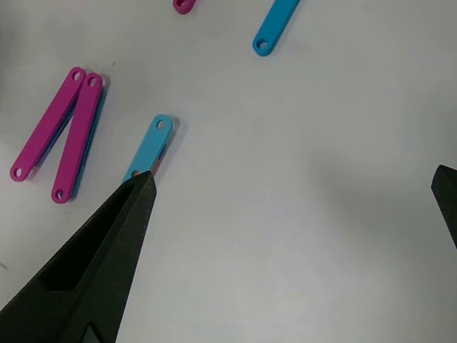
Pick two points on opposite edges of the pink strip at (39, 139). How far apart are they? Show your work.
True size ~ 12.9 cm
Edge pixels: (15, 180), (83, 69)
Apparent size = sqrt((83 - 15)**2 + (180 - 69)**2) = 130 px
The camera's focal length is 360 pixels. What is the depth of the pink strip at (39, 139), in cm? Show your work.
Depth = focal length * true size / apparent size = 360 * 12.9 / 130 = 35.7 cm
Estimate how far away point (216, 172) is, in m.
0.32
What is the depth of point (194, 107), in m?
0.33
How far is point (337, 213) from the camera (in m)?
0.29
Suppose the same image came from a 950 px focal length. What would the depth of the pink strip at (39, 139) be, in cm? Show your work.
Depth = focal length * true size / apparent size = 950 * 12.9 / 130 = 94.3 cm
